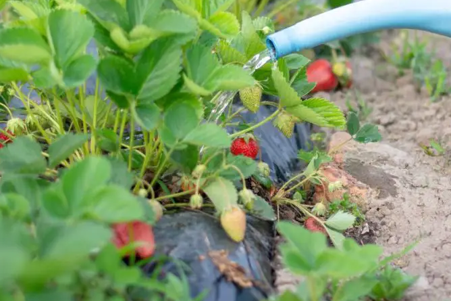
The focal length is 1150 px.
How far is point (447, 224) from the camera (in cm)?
97.6
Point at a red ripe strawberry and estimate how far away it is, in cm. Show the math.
Pixel: (136, 237)
Opposite edges: (111, 226), (154, 247)
Size in the image = sqrt((154 - 111)**2 + (247 - 226)**2) = 48 px
Physical size ~ 3.4 cm
Distance from the camera = focal length * physical size / size in the image = 1150 * 3.4 / 48 = 81.5 cm
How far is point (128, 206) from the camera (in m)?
0.789
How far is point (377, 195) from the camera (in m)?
1.005
